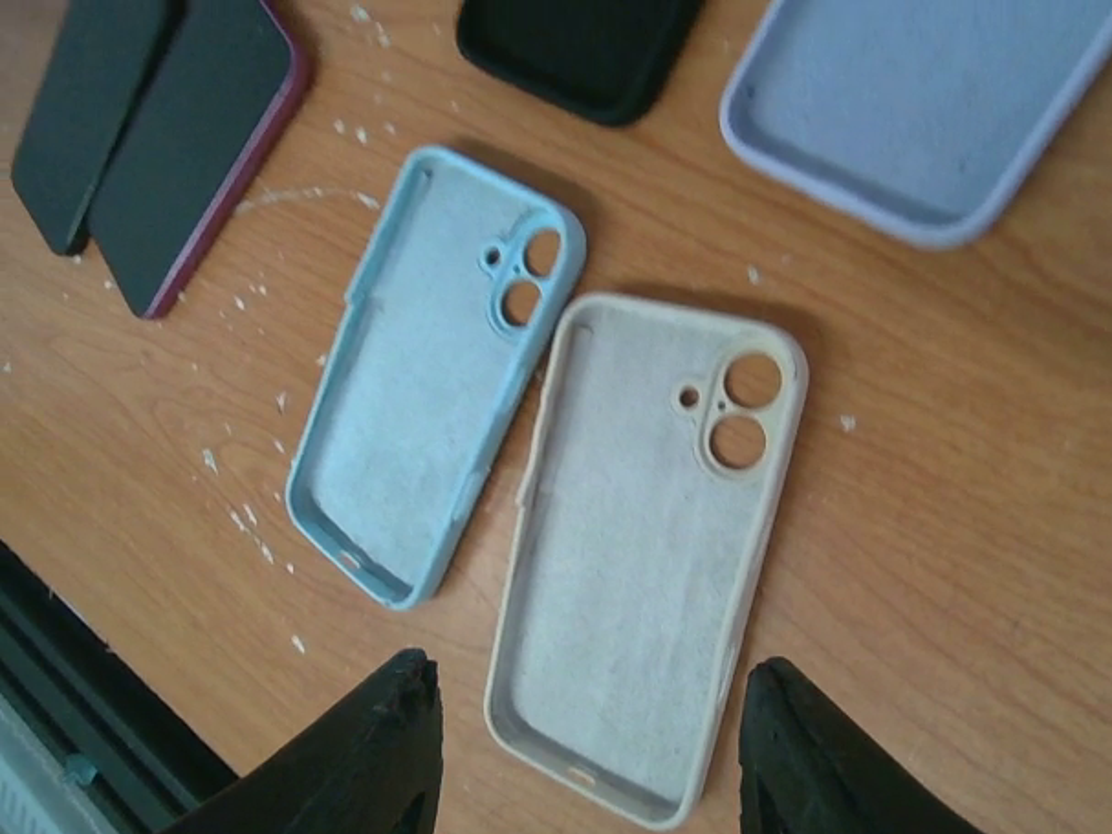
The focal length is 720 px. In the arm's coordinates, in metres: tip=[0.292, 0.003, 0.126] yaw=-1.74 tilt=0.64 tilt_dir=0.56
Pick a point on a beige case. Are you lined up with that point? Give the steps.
Beige case: at (642, 539)
Spot straight below the gripper: (786, 543)
Error right in the image ~ -0.043 m
Error up in the image ~ -0.002 m
Image right, in the arm's axes = (cos(yaw), sin(yaw)) = (cos(-1.74), sin(-1.74)) = (-0.168, -0.986)
Image up, in the arm's axes = (-sin(yaw), cos(yaw)) = (0.986, -0.168)
Move = error right * image right + error up * image up = -0.043 * (-0.168, -0.986) + (-0.002) * (0.986, -0.168) = (0.005, 0.043) m
Goal = tip + move = (0.292, 0.003) + (0.005, 0.043) = (0.297, 0.046) m
Length of the move = sqrt(0.005**2 + 0.043**2) = 0.043 m
Lined up (within 0.02 m)? 0.043 >= 0.02, so no
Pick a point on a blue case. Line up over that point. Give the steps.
Blue case: at (429, 367)
Spot straight below the gripper: (786, 543)
Error right in the image ~ -0.122 m
Error up in the image ~ 0.053 m
Image right, in the arm's axes = (cos(yaw), sin(yaw)) = (cos(-1.74), sin(-1.74)) = (-0.168, -0.986)
Image up, in the arm's axes = (-sin(yaw), cos(yaw)) = (0.986, -0.168)
Move = error right * image right + error up * image up = -0.122 * (-0.168, -0.986) + 0.053 * (0.986, -0.168) = (0.073, 0.111) m
Goal = tip + move = (0.292, 0.003) + (0.073, 0.111) = (0.365, 0.114) m
Length of the move = sqrt(0.073**2 + 0.111**2) = 0.133 m
Already lined up (within 0.02 m)? 0.133 >= 0.02, so no
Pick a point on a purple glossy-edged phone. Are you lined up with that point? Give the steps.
Purple glossy-edged phone: at (222, 99)
Spot straight below the gripper: (786, 543)
Error right in the image ~ -0.218 m
Error up in the image ~ 0.165 m
Image right, in the arm's axes = (cos(yaw), sin(yaw)) = (cos(-1.74), sin(-1.74)) = (-0.168, -0.986)
Image up, in the arm's axes = (-sin(yaw), cos(yaw)) = (0.986, -0.168)
Move = error right * image right + error up * image up = -0.218 * (-0.168, -0.986) + 0.165 * (0.986, -0.168) = (0.199, 0.187) m
Goal = tip + move = (0.292, 0.003) + (0.199, 0.187) = (0.491, 0.190) m
Length of the move = sqrt(0.199**2 + 0.187**2) = 0.273 m
Lined up (within 0.02 m)? 0.273 >= 0.02, so no
